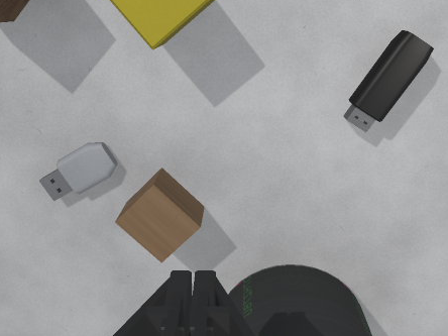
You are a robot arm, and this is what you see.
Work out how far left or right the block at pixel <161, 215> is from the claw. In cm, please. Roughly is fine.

left: 2 centimeters

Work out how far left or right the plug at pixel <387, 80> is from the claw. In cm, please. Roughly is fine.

right: 8 centimeters

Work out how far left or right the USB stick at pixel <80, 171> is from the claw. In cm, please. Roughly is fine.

left: 6 centimeters

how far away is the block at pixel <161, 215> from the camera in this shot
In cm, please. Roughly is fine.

19 centimeters

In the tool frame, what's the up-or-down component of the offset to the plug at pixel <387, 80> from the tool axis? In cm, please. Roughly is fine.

up: 5 centimeters

